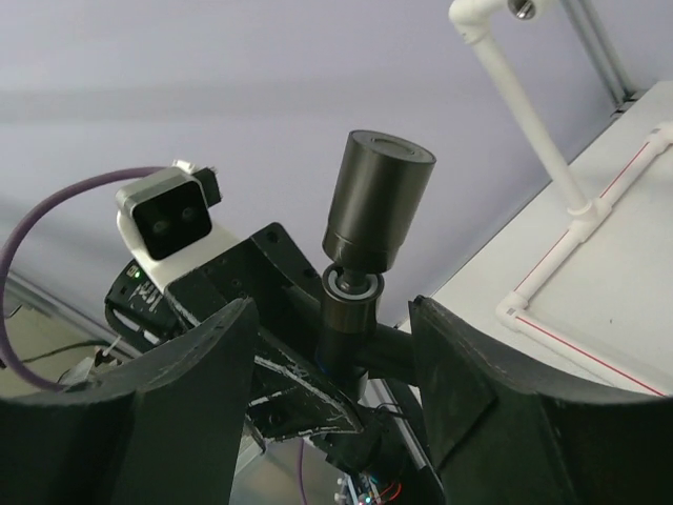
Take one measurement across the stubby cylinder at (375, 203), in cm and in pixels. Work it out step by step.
Physical size: about 2.8 cm
Opposite edges: (335, 193), (413, 213)
Size in the image = sqrt((413 - 335)^2 + (213 - 193)^2) = 81 px
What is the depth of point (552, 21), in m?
0.734
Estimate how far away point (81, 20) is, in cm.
57.3
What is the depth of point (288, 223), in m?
0.739
